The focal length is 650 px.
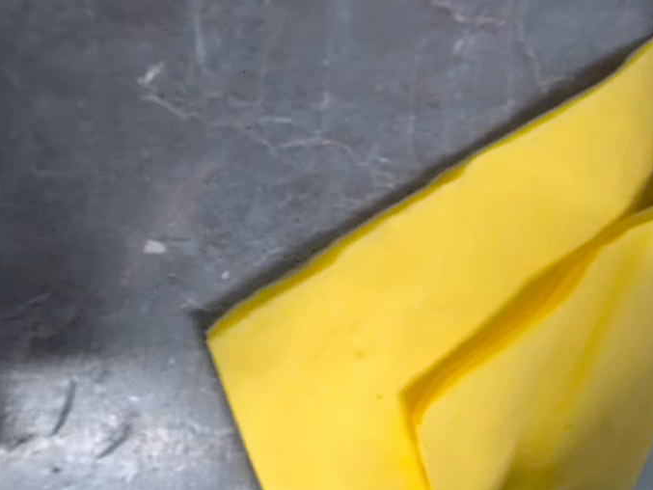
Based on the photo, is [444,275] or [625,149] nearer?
[444,275]

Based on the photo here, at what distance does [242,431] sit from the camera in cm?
13.4

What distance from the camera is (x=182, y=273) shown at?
0.12 m

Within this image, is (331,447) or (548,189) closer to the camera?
(331,447)

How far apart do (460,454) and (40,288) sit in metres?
0.12

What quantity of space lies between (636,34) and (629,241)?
48 millimetres

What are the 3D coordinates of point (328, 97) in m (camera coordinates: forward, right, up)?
(0.126, -0.001, 0.026)

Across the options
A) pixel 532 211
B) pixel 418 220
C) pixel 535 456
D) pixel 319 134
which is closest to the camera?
pixel 319 134

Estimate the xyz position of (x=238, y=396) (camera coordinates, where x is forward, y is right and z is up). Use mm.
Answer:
(131, -19, -29)

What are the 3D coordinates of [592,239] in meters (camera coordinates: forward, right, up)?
(0.188, 0.066, 0.001)

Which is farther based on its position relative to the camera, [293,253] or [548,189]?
[548,189]

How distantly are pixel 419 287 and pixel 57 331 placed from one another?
0.08 metres

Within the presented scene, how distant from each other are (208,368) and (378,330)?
41 mm

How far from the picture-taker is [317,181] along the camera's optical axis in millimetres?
130

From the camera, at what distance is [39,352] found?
10.3 cm

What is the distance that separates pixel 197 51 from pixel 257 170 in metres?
0.02

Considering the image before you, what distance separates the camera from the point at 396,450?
16.4 centimetres

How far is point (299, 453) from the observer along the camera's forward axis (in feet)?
0.47

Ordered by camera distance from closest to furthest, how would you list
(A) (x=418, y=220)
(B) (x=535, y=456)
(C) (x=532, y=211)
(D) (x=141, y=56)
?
(D) (x=141, y=56) → (A) (x=418, y=220) → (C) (x=532, y=211) → (B) (x=535, y=456)

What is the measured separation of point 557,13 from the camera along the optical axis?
159 mm

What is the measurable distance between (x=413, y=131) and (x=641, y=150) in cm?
7.8

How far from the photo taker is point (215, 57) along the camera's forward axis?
10.9 centimetres

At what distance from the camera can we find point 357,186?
5.40 inches
